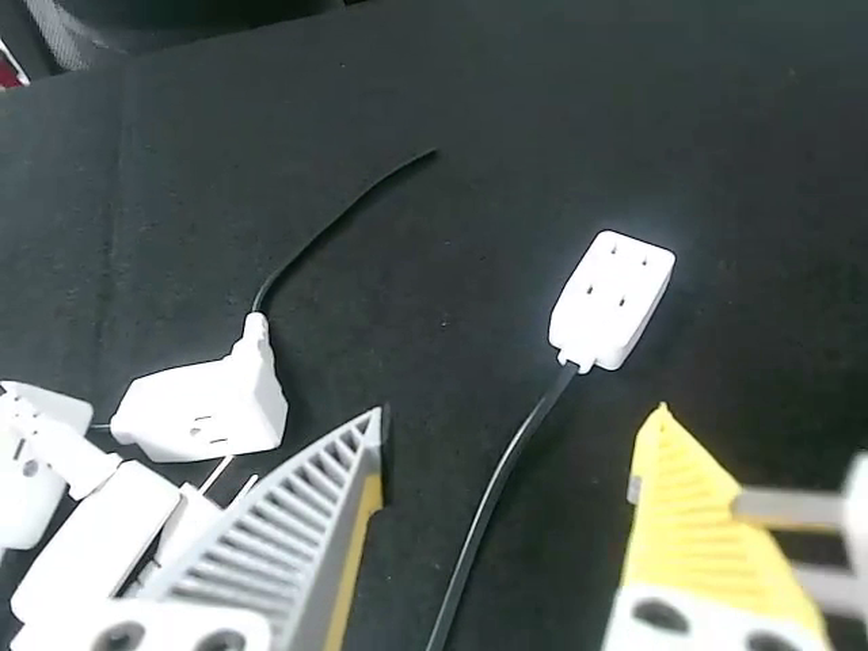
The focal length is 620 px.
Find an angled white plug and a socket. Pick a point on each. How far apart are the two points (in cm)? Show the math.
Angled white plug: pixel (205, 406), depth: about 21.3 cm
Socket: pixel (612, 299), depth: about 23.3 cm
Difference in the image plane: about 15.1 cm
Depth difference = 23.3 - 21.3 = 2.0 cm
Distance = sqrt(difference in the image plane^2 + depth difference^2) = sqrt(15.1^2 + 2.0^2) = 15.2 cm
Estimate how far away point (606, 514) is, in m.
0.208
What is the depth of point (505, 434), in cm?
22.8
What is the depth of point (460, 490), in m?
0.217
